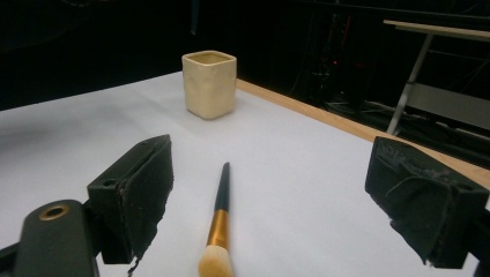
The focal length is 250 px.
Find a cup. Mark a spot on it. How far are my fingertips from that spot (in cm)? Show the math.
Where the fingertips would meet: at (264, 152), depth ≈ 11.2 cm
Cup: at (208, 66), depth ≈ 42.0 cm
Forward = object depth - fingertip depth = 42.0 - 11.2 = 30.8 cm
Right of the fingertips ≈ -6.9 cm
Down from the fingertips ≈ -12.7 cm
Straight-line distance = √(forward² + right² + down²) = √(30.8² + (-6.9)² + (-12.7)²) = 34.0 cm
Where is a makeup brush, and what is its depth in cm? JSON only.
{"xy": [215, 263], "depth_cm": 22.0}
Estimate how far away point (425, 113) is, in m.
1.751
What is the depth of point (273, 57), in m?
1.407
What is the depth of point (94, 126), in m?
0.445
